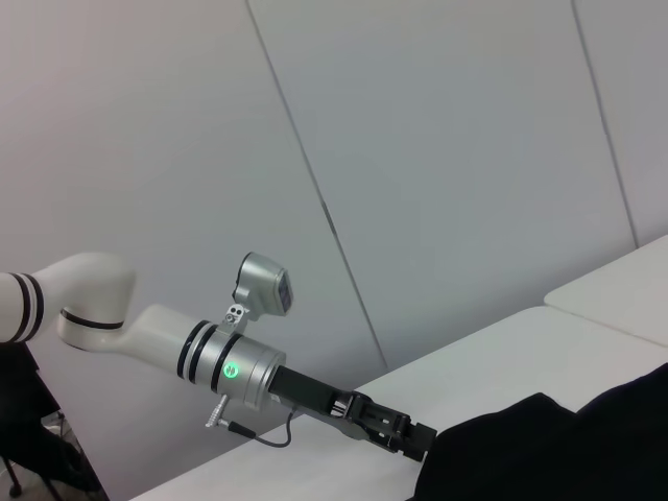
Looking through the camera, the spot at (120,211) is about 30.2 inches away.
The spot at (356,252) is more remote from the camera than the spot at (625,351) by 7.7 inches.
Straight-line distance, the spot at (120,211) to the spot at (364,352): 14.5 inches.
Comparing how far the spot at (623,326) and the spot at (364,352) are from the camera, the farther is the spot at (364,352).
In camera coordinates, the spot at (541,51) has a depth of 32.3 inches.
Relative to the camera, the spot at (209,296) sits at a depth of 32.1 inches.
